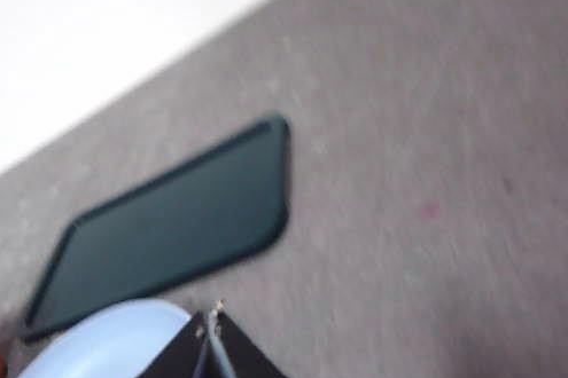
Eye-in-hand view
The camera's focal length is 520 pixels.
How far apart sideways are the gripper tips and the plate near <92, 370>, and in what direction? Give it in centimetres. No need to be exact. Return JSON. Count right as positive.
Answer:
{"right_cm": -8}
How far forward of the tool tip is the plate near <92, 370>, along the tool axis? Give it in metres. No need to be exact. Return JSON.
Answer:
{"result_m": 0.19}
